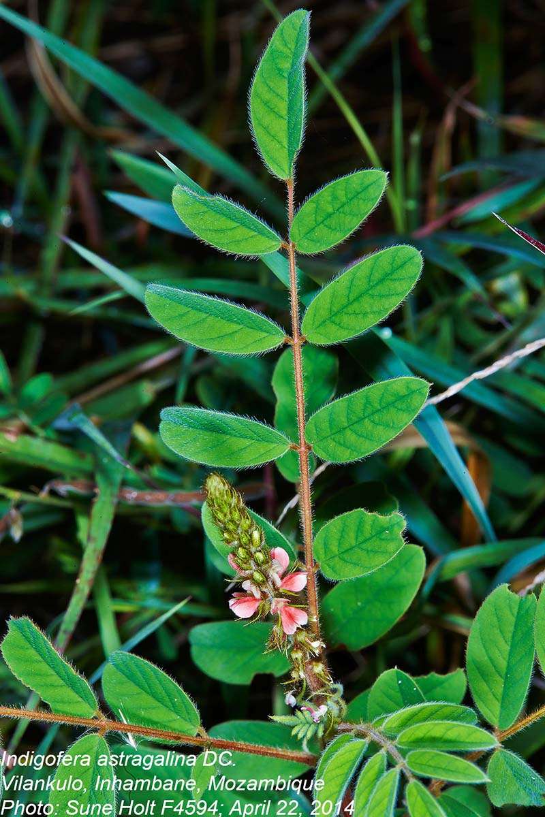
Query: Judging from the image, how far is the green leaflet near (280, 95) from the plant stem near (302, 420) in inches? Tell me briefly.
Result: 2.5 in
Query: Depth estimate for the green leaflet near (280, 95), please. (Unit: inches) Answer in a sentence.
Result: The depth is 8.4 in.
Query: How far away from the viewer does the plant stem near (302, 420) sit in inches? Tell me briefly.
Result: Around 8.8 in.
Query: How wide does the green leaflet near (280, 95) measure in inches? Tell me briefly.
Result: Around 0.4 in across.
